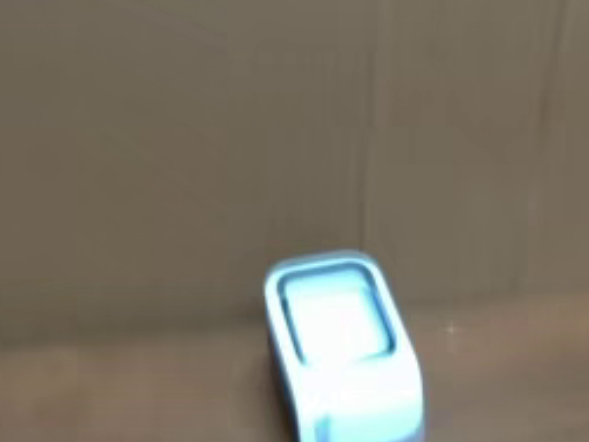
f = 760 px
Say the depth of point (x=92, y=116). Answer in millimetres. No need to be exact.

The depth of point (x=92, y=116) is 558 mm.

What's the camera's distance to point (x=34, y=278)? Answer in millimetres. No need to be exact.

The estimated depth of point (x=34, y=278) from the camera is 621 mm.

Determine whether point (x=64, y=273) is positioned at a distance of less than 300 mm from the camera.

No

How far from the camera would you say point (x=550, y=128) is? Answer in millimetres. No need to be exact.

From the look of it, point (x=550, y=128) is 598 mm from the camera.

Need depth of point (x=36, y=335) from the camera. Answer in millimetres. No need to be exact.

The distance between the lens and point (x=36, y=335) is 648 mm.

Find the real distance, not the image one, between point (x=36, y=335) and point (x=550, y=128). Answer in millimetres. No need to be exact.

Straight-line distance, point (x=36, y=335) to point (x=550, y=128): 451 mm.

